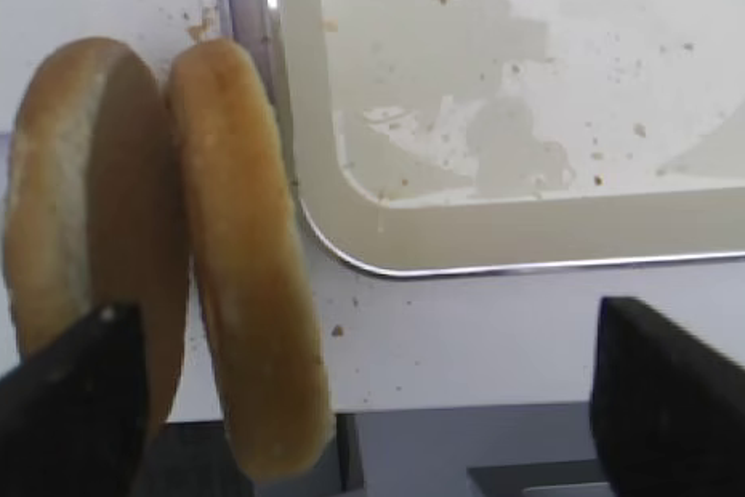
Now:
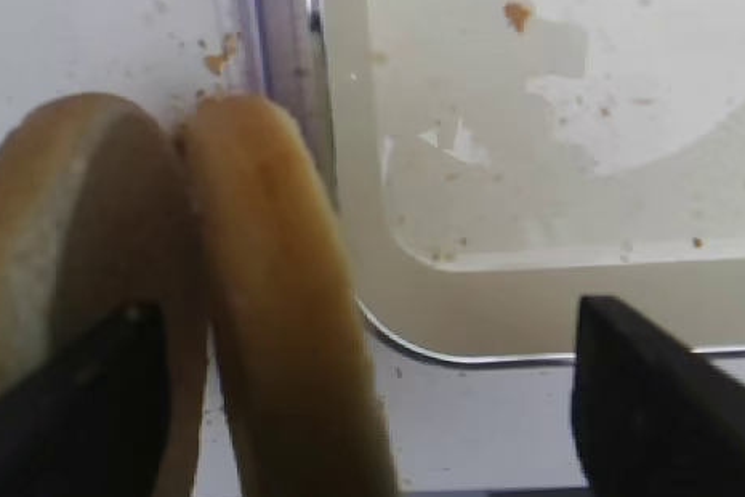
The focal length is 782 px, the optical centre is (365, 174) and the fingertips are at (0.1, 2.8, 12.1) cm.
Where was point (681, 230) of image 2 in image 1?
[585, 170]
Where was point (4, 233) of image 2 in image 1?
[50, 117]
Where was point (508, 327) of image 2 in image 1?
[442, 248]
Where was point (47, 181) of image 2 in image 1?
[78, 85]
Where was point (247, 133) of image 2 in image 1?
[210, 55]
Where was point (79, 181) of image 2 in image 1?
[101, 90]
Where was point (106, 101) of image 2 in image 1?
[114, 42]
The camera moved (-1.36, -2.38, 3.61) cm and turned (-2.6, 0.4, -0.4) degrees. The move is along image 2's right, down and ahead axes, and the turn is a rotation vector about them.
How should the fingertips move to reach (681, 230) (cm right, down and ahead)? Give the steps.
Same point in image 1: (585, 170)
Lens distortion: small
Corrected for the turn = (585, 170) rotated by (2.6, -0.4, 0.4) degrees = (580, 136)
Disparity in x = 580 − 681 = -101 px
Pixels from centre = 580 − 365 = 215 px
Depth = (focal length × move right − pixels from centre × move ahead) ÷ disparity = (782 × (-1.36) − 215 × 3.61) ÷ (-101) = (-1063.52 − 776.15) ÷ (-101) = -1839.67 ÷ (-101) = 18.2 cm
Right of the camera = (x − centre x) × depth ÷ focal length = (681 − 365) × 18.2 ÷ 782 = 7.4 cm
Down from the camera = (y − centre y) × depth ÷ focal length = (230 − 174) × 18.2 ÷ 782 = 1.3 cm
From the fingertips = (right, down, depth) − fingertips = (7.4, 1.3, 18.2) − (0.1, 2.8, 12.1) = (7.3, -1.5, 6.1) cm
Is that point where the fingertips would close? no
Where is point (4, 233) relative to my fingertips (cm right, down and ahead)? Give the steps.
Same point in image 1: (50, 117)
Lens distortion: small
Corrected for the turn = (50, 117) rotated by (2.6, -0.4, 0.4) degrees = (43, 79)
Disparity in y = 79 − 233 = -154 px
Pixels from centre = 79 − 174 = -95 px
Depth = (focal length × move down − pixels from centre × move ahead) ÷ disparity = (782 × (-2.38) − (-95) × 3.61) ÷ (-154) = (-1861.16 − (-342.95)) ÷ (-154) = -1518.21 ÷ (-154) = 9.9 cm
Right of the camera = (x − centre x) × depth ÷ focal length = (4 − 365) × 9.9 ÷ 782 = -4.6 cm
Down from the camera = (y − centre y) × depth ÷ focal length = (233 − 174) × 9.9 ÷ 782 = 0.7 cm
From the fingertips = (right, down, depth) − fingertips = (-4.6, 0.7, 9.9) − (0.1, 2.8, 12.1) = (-4.7, -2.1, -2.2) cm
Is that point where the fingertips would close? no
